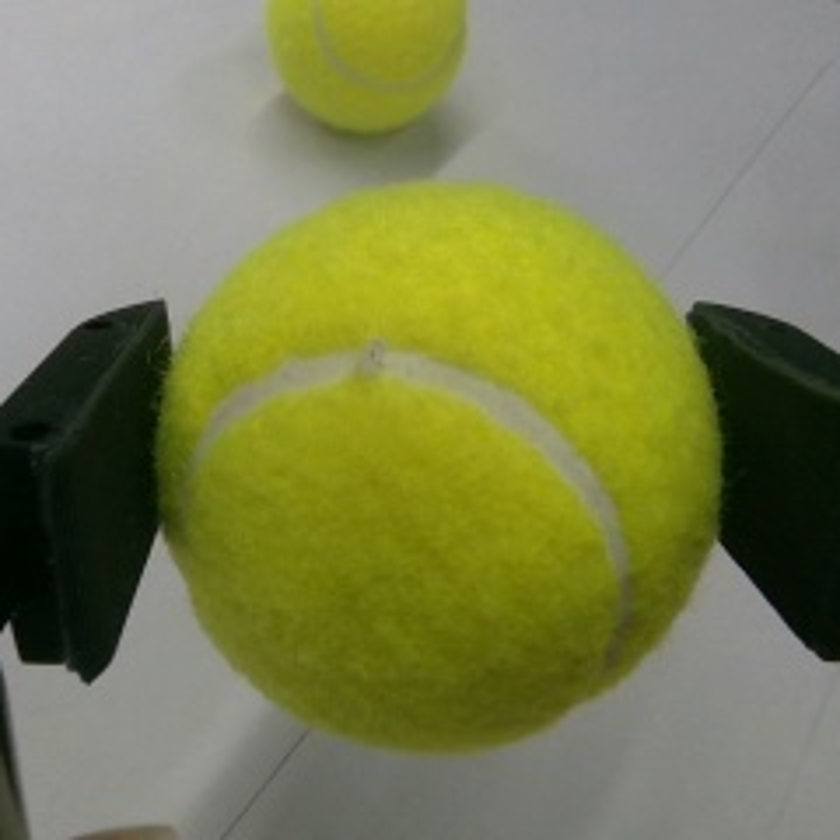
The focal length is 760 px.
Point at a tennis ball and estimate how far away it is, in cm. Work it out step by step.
Location: (365, 50)
Endpoints: (278, 66), (456, 66)
Size in pixels = 456 - 278 = 178 px
True size ≈ 5.8 cm
Distance from the camera = focal length · true size / size in pixels = 760 · 5.8 / 178 = 24.8 cm
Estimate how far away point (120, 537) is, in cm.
8.9
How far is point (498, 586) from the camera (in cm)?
7.7
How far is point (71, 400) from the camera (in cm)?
8.2
